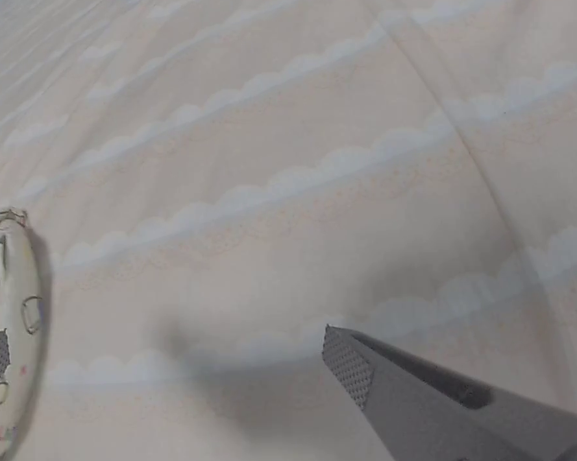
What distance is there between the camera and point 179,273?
171 millimetres

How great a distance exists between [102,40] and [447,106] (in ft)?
1.059

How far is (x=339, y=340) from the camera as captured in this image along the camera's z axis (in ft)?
0.323

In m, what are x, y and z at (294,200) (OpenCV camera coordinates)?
(0.003, -0.015, 0.172)

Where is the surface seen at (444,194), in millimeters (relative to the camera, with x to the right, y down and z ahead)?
(71, -14, 156)

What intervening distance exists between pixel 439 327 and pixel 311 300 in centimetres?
5.3

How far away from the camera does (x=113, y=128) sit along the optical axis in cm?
22.4

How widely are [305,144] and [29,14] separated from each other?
2.165 feet

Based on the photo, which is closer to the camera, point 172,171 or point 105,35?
point 172,171

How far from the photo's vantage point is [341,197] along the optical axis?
0.167m

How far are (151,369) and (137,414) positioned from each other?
0.024m

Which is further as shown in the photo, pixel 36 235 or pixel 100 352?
pixel 36 235

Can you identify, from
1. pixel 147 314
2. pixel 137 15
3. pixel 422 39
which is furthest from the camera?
pixel 137 15

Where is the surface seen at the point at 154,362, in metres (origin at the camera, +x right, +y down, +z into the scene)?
(-0.061, 0.067, 0.156)

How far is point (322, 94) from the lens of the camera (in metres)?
0.191

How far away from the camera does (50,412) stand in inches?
6.00

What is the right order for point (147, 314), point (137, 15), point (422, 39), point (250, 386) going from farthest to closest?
point (137, 15) > point (422, 39) > point (147, 314) > point (250, 386)

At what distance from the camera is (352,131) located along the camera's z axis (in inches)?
7.00

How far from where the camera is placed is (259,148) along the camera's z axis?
18.8 cm

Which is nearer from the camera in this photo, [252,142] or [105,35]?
[252,142]

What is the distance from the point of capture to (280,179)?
178 mm

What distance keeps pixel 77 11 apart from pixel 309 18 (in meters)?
0.366

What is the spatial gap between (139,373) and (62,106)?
25.5cm
